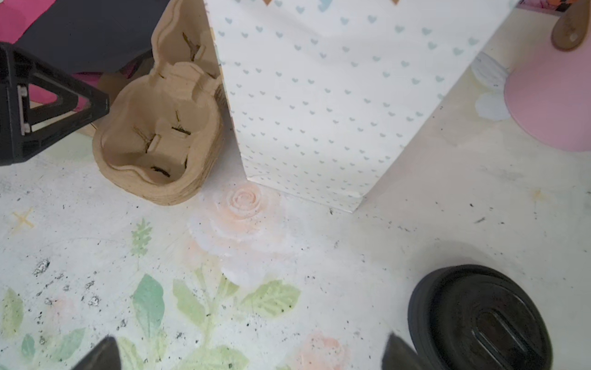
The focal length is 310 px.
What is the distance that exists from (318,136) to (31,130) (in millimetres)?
188

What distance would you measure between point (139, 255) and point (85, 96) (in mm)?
152

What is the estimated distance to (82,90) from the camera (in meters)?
0.21

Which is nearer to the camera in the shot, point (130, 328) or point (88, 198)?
point (130, 328)

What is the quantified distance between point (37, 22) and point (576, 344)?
62.4cm

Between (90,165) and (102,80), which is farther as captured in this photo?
(90,165)

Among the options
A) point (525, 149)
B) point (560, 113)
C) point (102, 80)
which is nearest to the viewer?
point (102, 80)

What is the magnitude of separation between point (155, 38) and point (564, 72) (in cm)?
36.3

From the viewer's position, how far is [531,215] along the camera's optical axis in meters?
0.32

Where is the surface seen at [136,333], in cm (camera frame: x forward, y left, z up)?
(26.8, 14.7, -12.8)

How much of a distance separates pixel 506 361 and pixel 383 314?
0.08 metres

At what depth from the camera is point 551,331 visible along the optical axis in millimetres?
285

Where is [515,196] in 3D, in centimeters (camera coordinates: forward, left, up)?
(32.3, -20.2, -0.9)

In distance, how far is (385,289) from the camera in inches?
11.42

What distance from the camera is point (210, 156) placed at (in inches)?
10.32

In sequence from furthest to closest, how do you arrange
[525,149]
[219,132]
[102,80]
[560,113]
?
[525,149], [560,113], [102,80], [219,132]

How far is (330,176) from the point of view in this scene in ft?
0.78

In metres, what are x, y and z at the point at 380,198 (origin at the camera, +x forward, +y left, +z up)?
(0.318, -0.080, -0.013)

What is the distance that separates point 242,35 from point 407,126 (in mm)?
94

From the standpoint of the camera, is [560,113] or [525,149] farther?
[525,149]

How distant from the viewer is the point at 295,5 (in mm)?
121

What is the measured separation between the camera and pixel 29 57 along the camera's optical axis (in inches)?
6.54

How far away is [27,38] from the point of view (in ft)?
1.08
